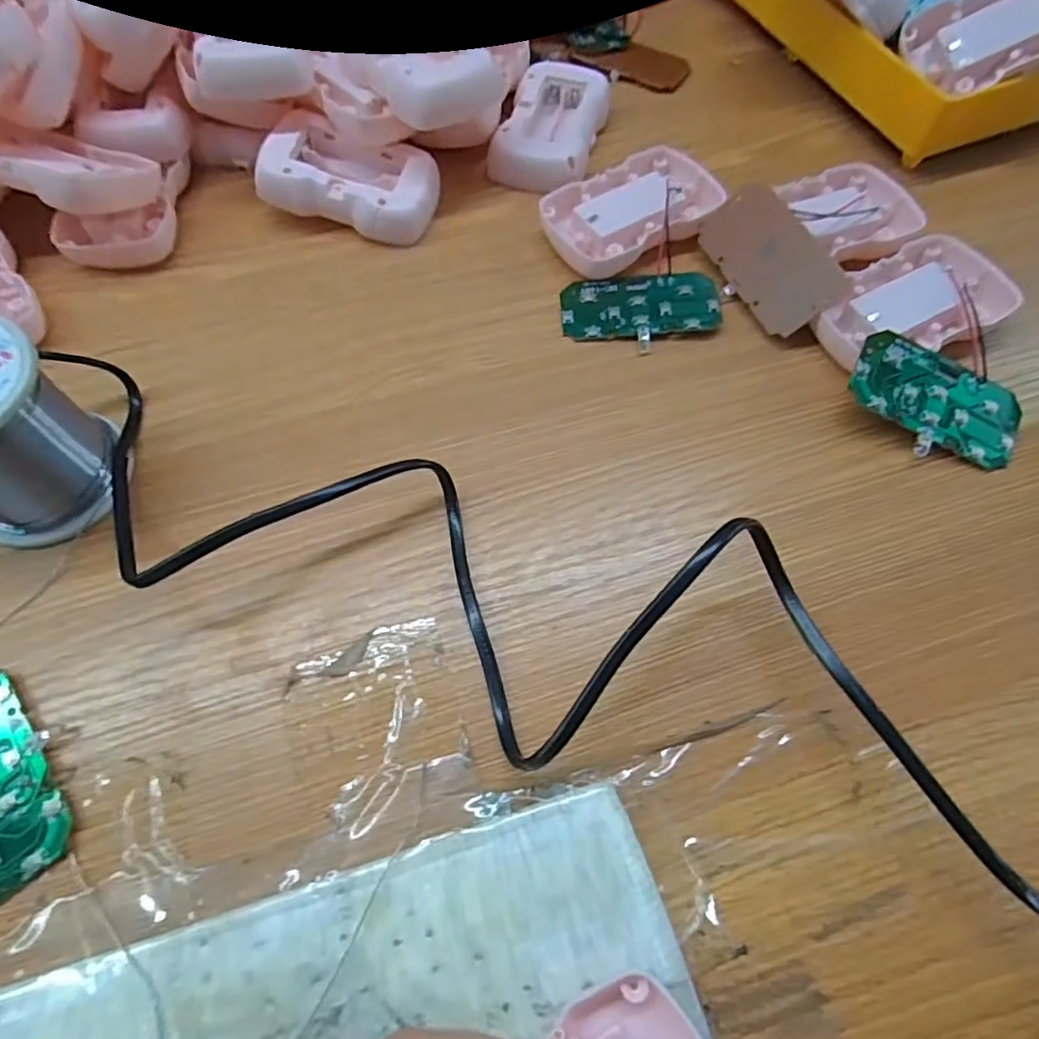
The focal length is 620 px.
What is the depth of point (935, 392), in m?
0.259
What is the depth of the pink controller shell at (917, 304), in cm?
28.7
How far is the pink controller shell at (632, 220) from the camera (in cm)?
31.7
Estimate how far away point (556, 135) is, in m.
0.333
